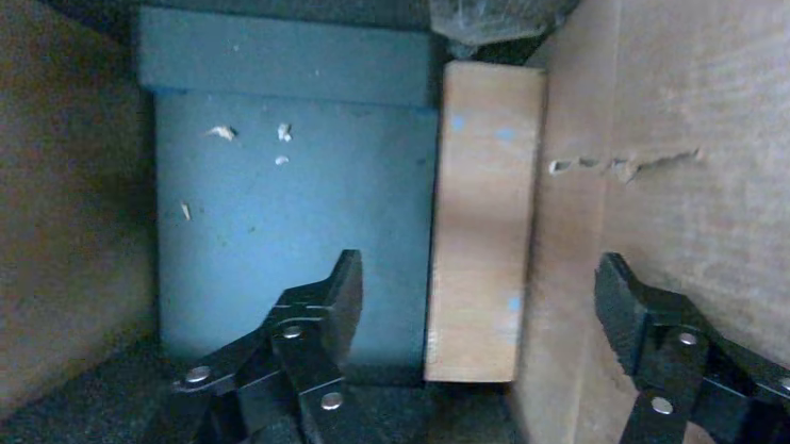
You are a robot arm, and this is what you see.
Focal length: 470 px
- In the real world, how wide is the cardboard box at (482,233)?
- 5.4 cm
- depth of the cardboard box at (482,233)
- 25.4 cm
